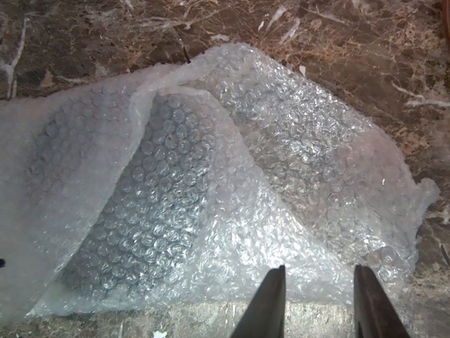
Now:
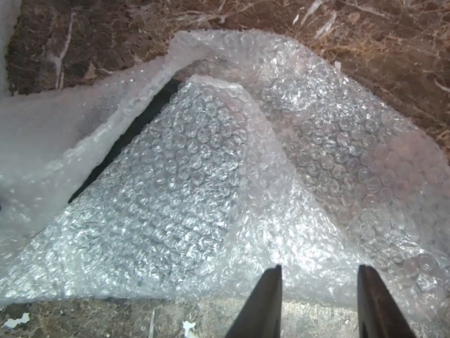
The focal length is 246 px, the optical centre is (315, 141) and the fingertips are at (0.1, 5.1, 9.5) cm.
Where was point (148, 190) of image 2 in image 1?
[114, 198]
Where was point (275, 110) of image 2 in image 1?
[241, 114]
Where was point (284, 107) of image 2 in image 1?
[250, 111]
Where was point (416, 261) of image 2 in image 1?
[379, 254]
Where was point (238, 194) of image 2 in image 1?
[206, 199]
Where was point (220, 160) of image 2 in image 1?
[189, 166]
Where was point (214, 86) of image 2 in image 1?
[182, 93]
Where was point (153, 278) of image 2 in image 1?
[120, 290]
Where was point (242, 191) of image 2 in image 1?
[210, 195]
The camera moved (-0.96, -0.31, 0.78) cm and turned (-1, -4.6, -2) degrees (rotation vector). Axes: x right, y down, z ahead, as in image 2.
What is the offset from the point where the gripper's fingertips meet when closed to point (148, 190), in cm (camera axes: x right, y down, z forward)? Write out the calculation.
Same point in image 1: (114, 198)
Lens distortion: small
With the camera's turn undone = (114, 198) rotated by (1, 4.6, 2) degrees = (144, 184)
Shift in y = 184 - 190 = -6 px, too small to triangulate
Estimated depth ≈ 17.1 cm
Right of the camera ≈ -11.6 cm
Down from the camera ≈ 3.2 cm
From the fingertips = (right, down, depth) - fingertips = (-11.6, 3.2, 17.1) - (0.1, 5.1, 9.5) = (-11.7, -1.9, 7.6) cm
Between the fingers? no
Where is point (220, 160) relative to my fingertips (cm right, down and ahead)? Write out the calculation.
Same point in image 1: (189, 166)
Lens distortion: small
With the camera's turn undone = (189, 166) rotated by (1, 4.6, 2) degrees = (212, 157)
Shift in x = 212 - 220 = -8 px, too small to triangulate
Estimated depth ≈ 16.9 cm
Right of the camera = (x - centre x) × depth / focal length = (220 - 315) × 16.9 / 246 = -6.5 cm
Down from the camera = (y - centre y) × depth / focal length = (160 - 141) × 16.9 / 246 = 1.3 cm
From the fingertips = (right, down, depth) - fingertips = (-6.5, 1.3, 16.9) - (0.1, 5.1, 9.5) = (-6.6, -3.8, 7.4) cm
Between the fingers? no
